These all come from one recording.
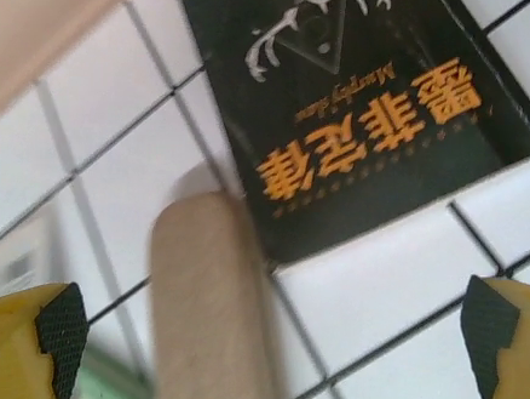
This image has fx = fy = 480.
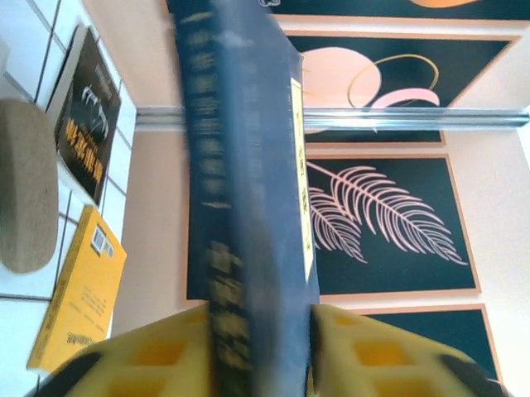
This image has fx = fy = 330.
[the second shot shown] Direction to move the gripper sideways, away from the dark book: right.
